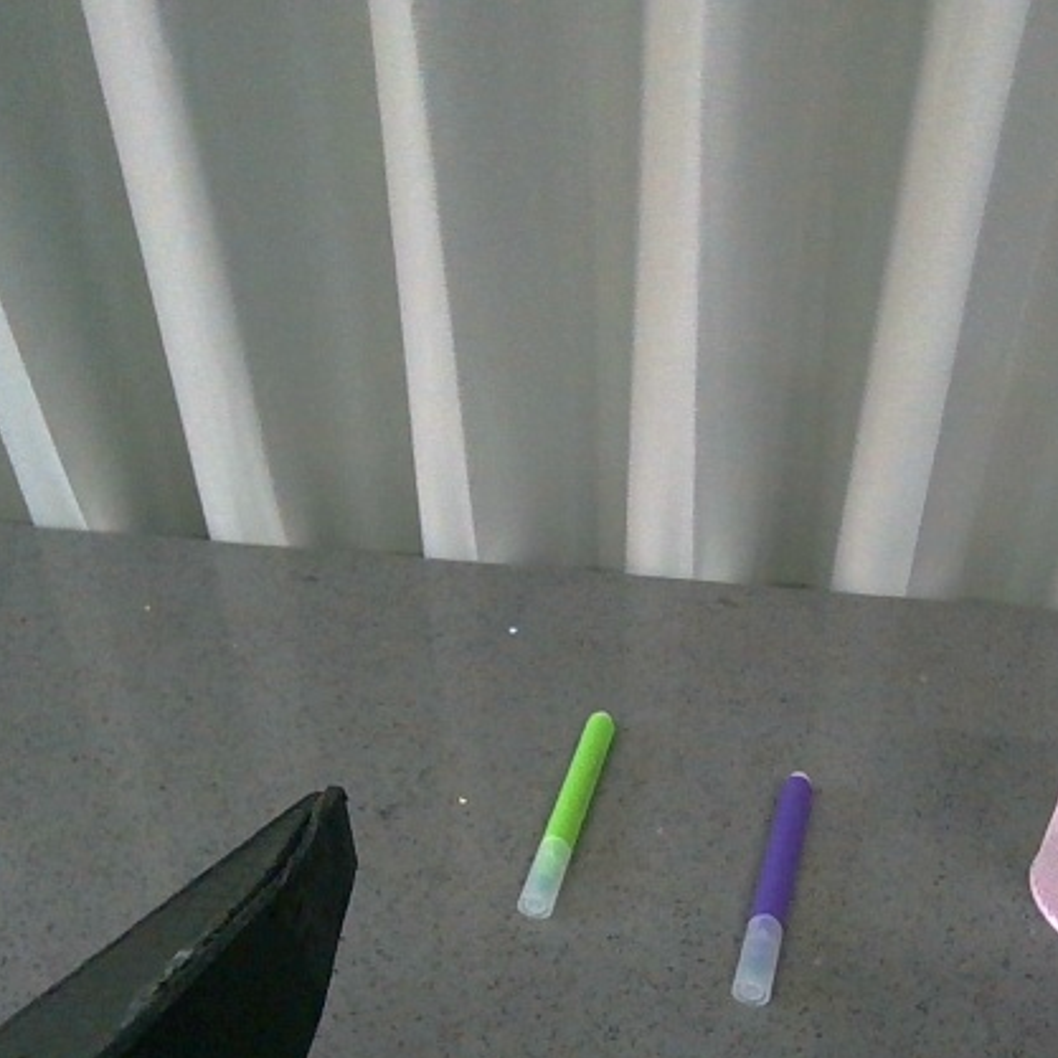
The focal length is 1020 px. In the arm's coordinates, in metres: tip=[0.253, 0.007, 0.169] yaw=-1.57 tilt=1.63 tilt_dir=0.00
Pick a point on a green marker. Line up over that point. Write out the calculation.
Green marker: at (539, 896)
Spot straight below the gripper: below the image
Offset right in the image: about -0.053 m
Offset up in the image: about 0.260 m
Image right, in the arm's axes = (cos(yaw), sin(yaw)) = (cos(-1.57), sin(-1.57)) = (0.001, -1.000)
Image up, in the arm's axes = (-sin(yaw), cos(yaw)) = (1.000, 0.001)
Move = offset right * image right + offset up * image up = -0.053 * (0.001, -1.000) + 0.260 * (1.000, 0.001) = (0.260, 0.053) m
Goal = tip + move = (0.253, 0.007) + (0.260, 0.053) = (0.513, 0.060) m
Distance to move = sqrt(0.260^2 + 0.053^2) = 0.265 m
Lined up already (within 0.02 m)? 0.265 >= 0.02, so no
